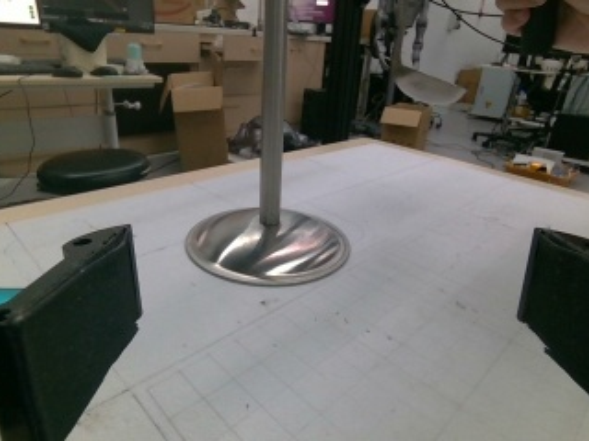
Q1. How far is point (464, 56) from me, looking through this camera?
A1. 400.4 centimetres

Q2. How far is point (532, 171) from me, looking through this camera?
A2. 217.6 centimetres

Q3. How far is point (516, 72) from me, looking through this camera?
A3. 352.0 centimetres

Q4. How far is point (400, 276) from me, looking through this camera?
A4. 34.3 centimetres

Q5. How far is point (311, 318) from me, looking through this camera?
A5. 27.8 centimetres

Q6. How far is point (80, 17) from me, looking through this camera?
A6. 151.3 centimetres

